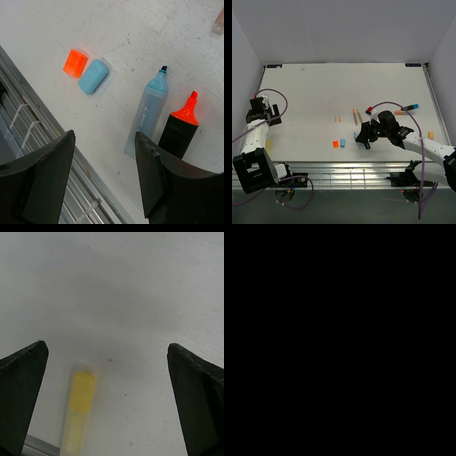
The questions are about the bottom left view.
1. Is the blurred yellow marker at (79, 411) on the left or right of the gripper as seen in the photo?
Left.
